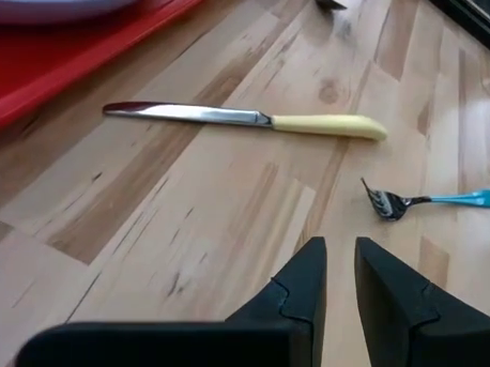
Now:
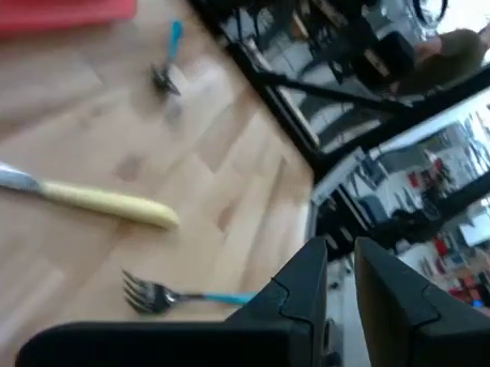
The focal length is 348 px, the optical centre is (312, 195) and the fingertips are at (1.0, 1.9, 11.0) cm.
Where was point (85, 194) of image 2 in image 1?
[304, 120]
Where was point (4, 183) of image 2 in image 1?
[242, 122]
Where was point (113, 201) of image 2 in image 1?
[328, 123]
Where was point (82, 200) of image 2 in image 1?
[304, 126]
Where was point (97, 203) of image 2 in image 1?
[316, 127]
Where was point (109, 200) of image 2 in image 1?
[324, 122]
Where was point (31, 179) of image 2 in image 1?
[259, 115]
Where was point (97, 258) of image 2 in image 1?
[331, 174]
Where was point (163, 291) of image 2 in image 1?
[393, 198]
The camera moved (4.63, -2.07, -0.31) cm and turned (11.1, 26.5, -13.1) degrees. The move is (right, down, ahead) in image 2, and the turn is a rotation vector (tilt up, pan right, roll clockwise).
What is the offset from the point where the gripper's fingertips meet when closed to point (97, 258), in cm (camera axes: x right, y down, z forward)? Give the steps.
In image 1: (331, 174)
Lens distortion: small
Without the rotation = (331, 174) rotated by (-11.1, -26.5, 13.1) degrees = (159, 229)
Parallax in x = 159 - 97 = 62 px
Pixels from centre = 159 - 312 = -153 px
Depth = (focal length * move right - pixels from centre * move ahead) / parallax = (348 * 4.63 - (-153) * (-0.31)) / 62 = (1611.24 - 47.43) / 62 = 1563.81 / 62 = 25.2 cm
Right of the camera = (x - centre x) * depth / focal length = (97 - 312) * 25.2 / 348 = -15.6 cm
Down from the camera = (y - centre y) * depth / focal length = (258 - 195) * 25.2 / 348 = 4.6 cm
From the fingertips = (right, down, depth) - fingertips = (-15.6, 4.6, 25.2) - (1.0, 1.9, 11.0) = (-16.6, 2.7, 14.2) cm
Between the fingers? no
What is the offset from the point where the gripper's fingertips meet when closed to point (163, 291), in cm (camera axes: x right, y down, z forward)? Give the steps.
In image 1: (393, 198)
Lens distortion: small
Without the rotation = (393, 198) rotated by (-11.1, -26.5, 13.1) degrees = (219, 267)
Parallax in x = 219 - 163 = 56 px
Pixels from centre = 219 - 312 = -93 px
Depth = (focal length * move right - pixels from centre * move ahead) / parallax = (348 * 4.63 - (-93) * (-0.31)) / 56 = (1611.24 - 28.83) / 56 = 1582.41 / 56 = 28.3 cm
Right of the camera = (x - centre x) * depth / focal length = (163 - 312) * 28.3 / 348 = -12.1 cm
Down from the camera = (y - centre y) * depth / focal length = (291 - 195) * 28.3 / 348 = 7.8 cm
From the fingertips = (right, down, depth) - fingertips = (-12.1, 7.8, 28.3) - (1.0, 1.9, 11.0) = (-13.1, 5.9, 17.3) cm
Between the fingers? no
